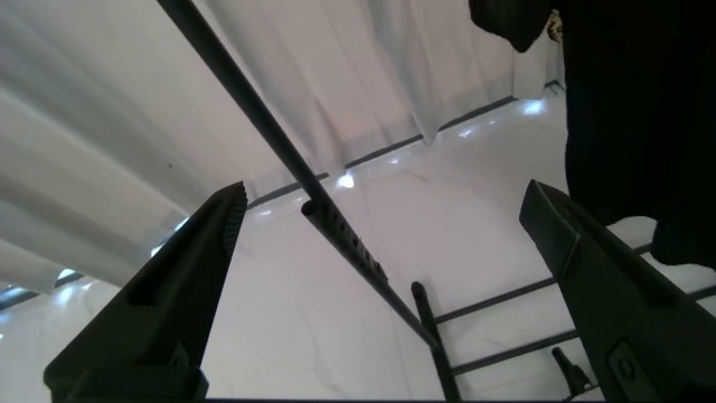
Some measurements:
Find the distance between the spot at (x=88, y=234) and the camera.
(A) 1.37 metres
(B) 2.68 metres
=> A
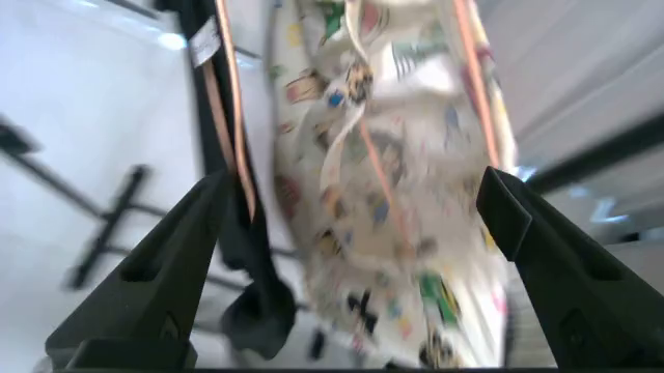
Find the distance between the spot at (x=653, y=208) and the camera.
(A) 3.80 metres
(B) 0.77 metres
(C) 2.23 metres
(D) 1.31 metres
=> D
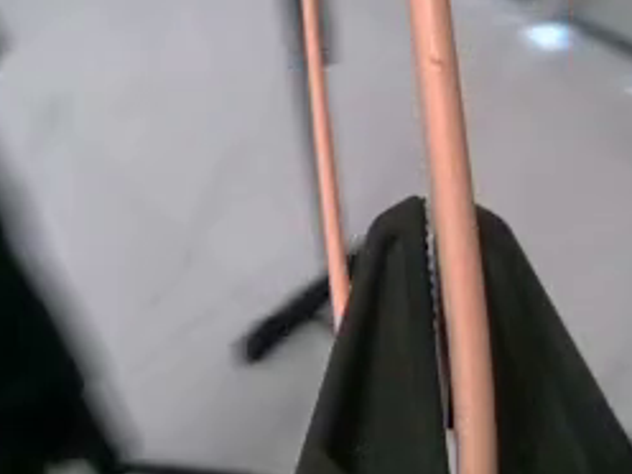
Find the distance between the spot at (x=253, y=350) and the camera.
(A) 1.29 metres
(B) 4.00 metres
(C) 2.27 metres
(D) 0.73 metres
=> A
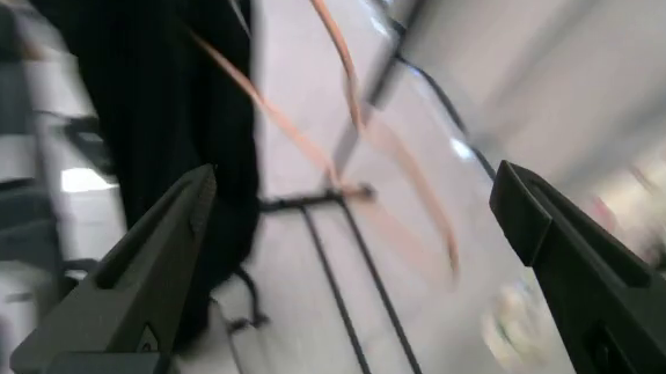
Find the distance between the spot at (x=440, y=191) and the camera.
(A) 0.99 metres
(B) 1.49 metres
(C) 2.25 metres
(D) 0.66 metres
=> B
